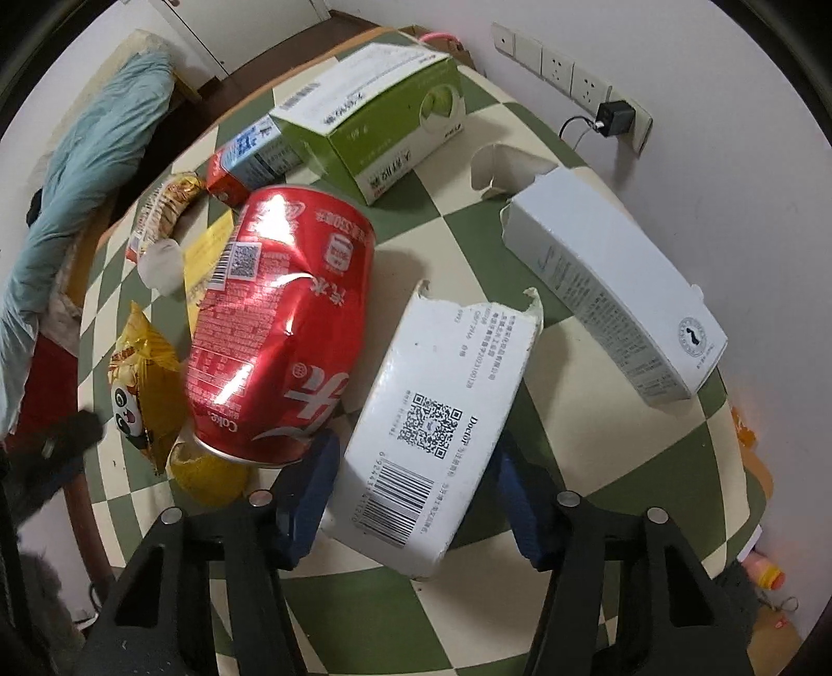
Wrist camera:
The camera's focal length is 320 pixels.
Ignore everything else; how wide is the flat white barcode box?
a) 6.7 cm
b) 4.2 cm

b

Find the real distance, not the image one, between the flat white barcode box at (442, 416) and the checkered table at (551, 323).
a) 14.0 cm
b) 6.9 cm

b

So how far away from us is the dented red can in this picture?
a) 18.9 cm
b) 9.9 cm
c) 68.9 cm
d) 36.1 cm

b

